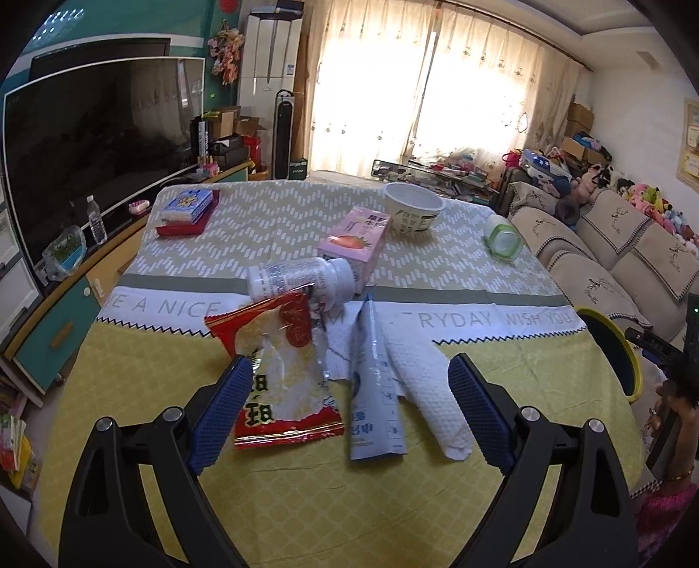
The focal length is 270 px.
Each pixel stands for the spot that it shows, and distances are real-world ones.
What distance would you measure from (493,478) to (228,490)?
0.565ft

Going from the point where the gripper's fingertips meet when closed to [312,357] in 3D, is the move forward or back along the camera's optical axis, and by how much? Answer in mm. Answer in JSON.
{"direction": "forward", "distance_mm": 43}

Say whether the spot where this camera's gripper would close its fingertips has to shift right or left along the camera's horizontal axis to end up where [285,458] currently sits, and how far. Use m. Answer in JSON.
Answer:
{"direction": "left", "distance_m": 0.037}

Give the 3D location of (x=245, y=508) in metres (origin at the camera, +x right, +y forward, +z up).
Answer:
(-0.057, 0.105, -0.124)

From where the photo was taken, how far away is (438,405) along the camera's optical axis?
159 millimetres

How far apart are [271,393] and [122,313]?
0.591 feet

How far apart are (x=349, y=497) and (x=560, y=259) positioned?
1661 mm

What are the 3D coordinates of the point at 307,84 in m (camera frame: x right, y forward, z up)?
(-0.411, 2.183, 2.102)

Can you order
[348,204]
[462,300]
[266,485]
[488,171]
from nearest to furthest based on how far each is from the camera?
[266,485] < [462,300] < [348,204] < [488,171]

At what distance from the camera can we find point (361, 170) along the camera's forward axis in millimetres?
2679

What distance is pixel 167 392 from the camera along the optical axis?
15.2 centimetres

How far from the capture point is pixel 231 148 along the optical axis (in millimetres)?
1683

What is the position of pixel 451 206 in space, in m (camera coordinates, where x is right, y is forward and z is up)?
(0.191, 0.449, 0.150)

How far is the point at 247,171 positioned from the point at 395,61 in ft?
5.98

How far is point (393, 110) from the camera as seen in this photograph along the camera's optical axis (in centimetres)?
226.0

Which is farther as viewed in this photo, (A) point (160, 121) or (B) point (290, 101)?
(B) point (290, 101)

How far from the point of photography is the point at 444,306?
10.45 inches

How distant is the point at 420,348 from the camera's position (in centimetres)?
19.9

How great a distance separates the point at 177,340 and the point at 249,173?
220.7 cm

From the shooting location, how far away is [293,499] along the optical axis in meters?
0.12

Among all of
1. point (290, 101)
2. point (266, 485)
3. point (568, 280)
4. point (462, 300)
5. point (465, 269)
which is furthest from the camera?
point (290, 101)

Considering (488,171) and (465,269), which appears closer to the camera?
(465,269)

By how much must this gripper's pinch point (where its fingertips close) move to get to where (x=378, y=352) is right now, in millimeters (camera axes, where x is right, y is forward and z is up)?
(21, 44, -8)

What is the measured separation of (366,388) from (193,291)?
0.19 metres

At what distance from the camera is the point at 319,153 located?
2653 millimetres

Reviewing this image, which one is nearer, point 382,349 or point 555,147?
point 382,349

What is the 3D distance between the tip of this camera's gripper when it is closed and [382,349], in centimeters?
5.3
